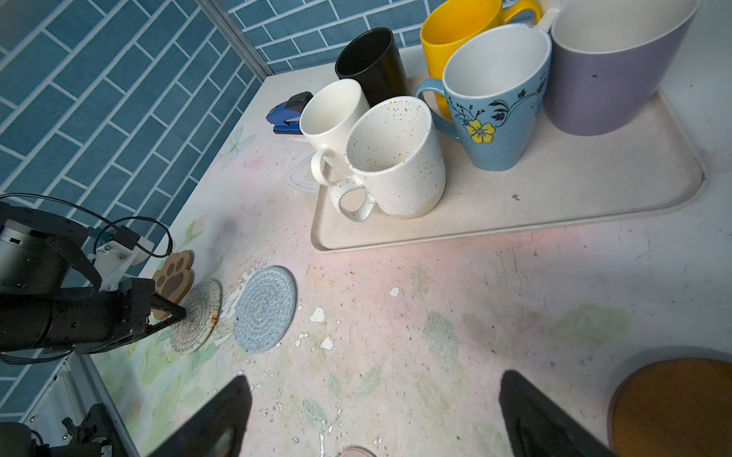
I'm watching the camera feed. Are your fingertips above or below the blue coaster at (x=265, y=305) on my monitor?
Below.
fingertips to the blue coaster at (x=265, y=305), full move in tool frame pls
Left: 140 mm, down: 144 mm and forward: 211 mm.
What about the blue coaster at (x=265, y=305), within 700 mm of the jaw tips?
Yes.
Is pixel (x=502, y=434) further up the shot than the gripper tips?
No.
